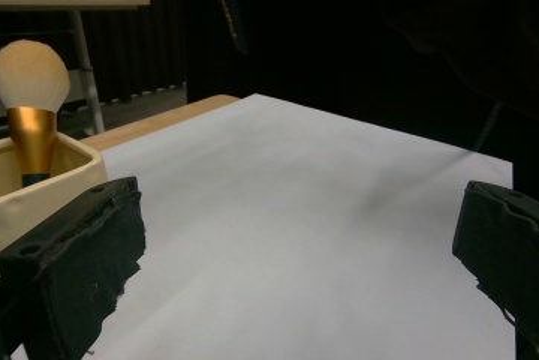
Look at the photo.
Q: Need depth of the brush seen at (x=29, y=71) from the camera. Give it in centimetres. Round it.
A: Approximately 22 centimetres.
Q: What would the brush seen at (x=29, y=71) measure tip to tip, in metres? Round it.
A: Approximately 0.08 metres.
